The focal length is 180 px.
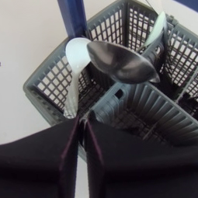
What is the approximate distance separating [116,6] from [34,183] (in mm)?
186

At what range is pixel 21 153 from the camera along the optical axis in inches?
1.75

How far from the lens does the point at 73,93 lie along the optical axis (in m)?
0.195

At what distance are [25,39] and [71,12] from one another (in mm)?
241

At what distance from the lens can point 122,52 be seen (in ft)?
0.280

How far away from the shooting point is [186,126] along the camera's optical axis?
0.462 feet

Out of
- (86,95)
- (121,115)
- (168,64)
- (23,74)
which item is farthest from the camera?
(23,74)

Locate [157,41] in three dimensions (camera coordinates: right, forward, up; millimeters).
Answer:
(58, 159, 54)

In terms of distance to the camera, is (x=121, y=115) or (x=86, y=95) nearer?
(x=121, y=115)

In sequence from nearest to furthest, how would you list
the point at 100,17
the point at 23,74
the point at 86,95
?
the point at 100,17 → the point at 86,95 → the point at 23,74

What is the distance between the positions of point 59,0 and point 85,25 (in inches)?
1.64

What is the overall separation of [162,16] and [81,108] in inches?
6.45

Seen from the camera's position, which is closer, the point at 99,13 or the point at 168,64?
the point at 99,13

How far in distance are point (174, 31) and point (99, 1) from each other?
23.3cm

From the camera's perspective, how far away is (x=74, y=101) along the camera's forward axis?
199 millimetres

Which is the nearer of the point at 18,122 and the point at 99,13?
the point at 99,13

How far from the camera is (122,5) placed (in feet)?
0.579

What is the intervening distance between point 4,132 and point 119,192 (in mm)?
275

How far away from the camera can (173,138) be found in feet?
0.599

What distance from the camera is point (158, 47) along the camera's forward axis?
17.0cm

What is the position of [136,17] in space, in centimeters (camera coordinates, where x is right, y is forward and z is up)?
(4.5, 18.3, 9.1)

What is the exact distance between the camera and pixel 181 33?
0.509 ft

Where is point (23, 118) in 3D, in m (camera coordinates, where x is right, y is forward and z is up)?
(-0.119, 0.264, -0.034)
